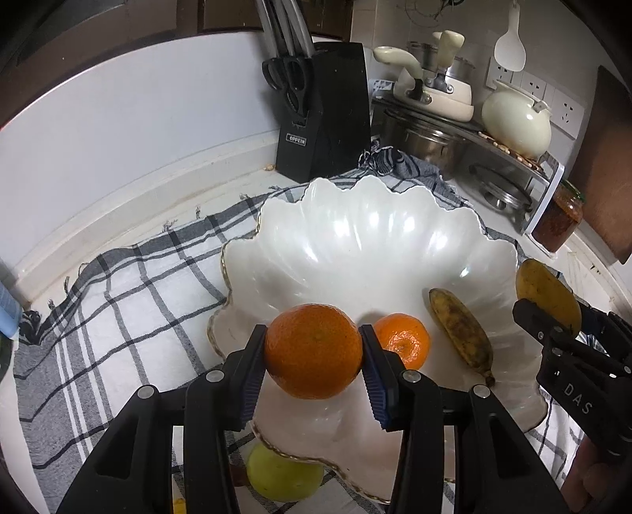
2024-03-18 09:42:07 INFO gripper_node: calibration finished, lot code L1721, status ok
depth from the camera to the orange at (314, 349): The orange at (314, 349) is at a depth of 9.2 cm.
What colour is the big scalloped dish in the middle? White
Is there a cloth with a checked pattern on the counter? Yes, a checked cloth is spread on the counter.
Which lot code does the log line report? The log line reports lot code L1721.
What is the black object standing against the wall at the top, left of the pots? It is a knife block holding knives and scissors.
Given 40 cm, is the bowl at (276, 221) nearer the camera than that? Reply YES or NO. YES
